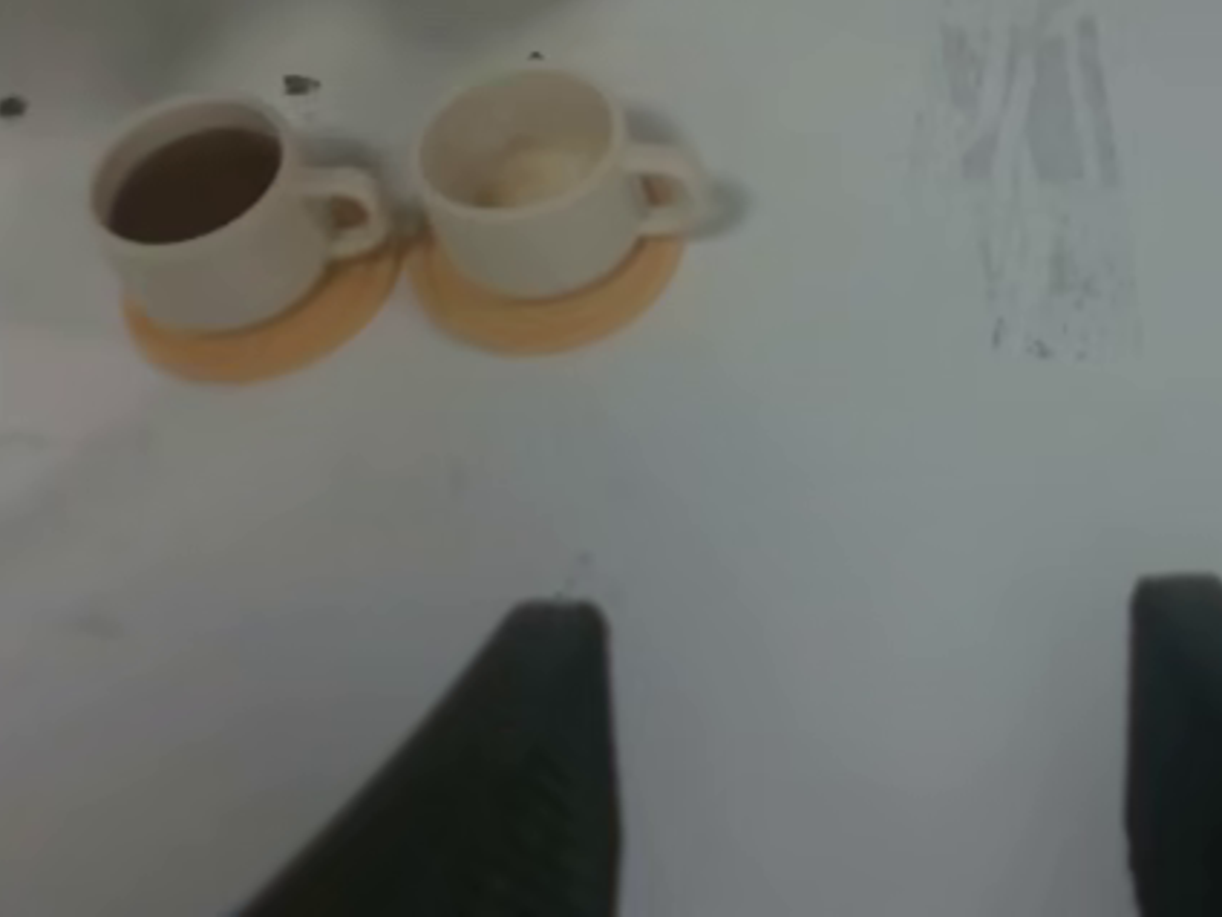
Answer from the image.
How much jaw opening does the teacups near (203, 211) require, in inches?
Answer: It measures about 1.5 inches.
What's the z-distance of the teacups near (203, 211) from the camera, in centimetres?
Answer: The depth is 32.4 centimetres.
